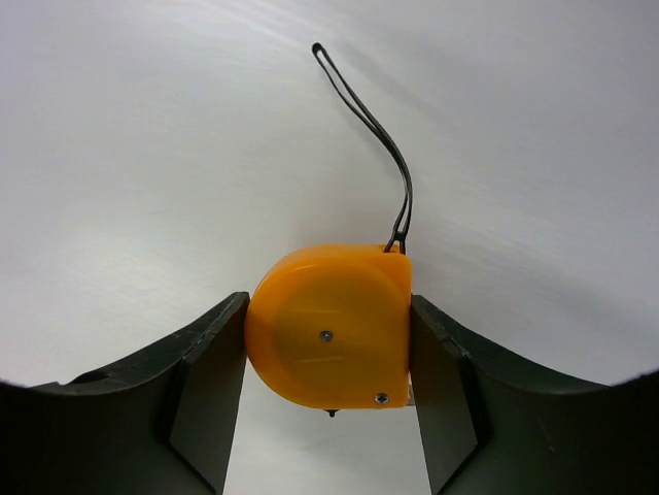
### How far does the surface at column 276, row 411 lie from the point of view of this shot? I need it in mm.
roughly 203 mm

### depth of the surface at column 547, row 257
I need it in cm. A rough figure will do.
roughly 18 cm

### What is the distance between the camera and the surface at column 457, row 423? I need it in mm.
roughly 84 mm

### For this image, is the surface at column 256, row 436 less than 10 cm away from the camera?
nope

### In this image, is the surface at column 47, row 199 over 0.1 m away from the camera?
yep

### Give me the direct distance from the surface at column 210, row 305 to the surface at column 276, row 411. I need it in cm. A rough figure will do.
roughly 6 cm

